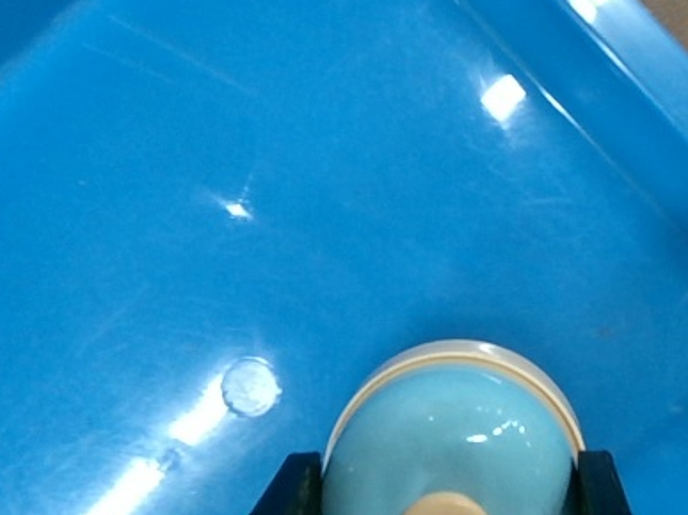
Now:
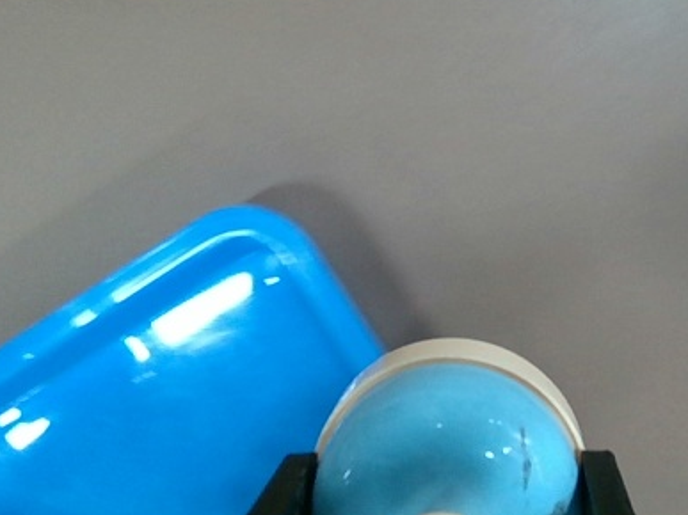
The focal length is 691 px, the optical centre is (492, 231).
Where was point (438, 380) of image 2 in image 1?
moved
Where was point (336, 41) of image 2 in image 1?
out of view
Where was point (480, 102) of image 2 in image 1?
out of view
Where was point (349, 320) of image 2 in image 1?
out of view
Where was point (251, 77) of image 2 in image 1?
out of view
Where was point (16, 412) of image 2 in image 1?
out of view
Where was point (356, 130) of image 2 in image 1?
out of view
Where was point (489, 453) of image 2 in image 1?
moved
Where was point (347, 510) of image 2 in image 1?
moved
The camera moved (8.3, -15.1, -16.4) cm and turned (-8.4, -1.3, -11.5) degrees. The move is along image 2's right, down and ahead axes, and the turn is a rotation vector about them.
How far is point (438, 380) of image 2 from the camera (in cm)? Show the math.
Same point in image 1: it moved, so can't triangulate
Depth by eye: about 13.9 cm
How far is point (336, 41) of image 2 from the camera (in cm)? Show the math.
Same point in image 1: out of view, so can't triangulate
Depth by eye: about 32.2 cm
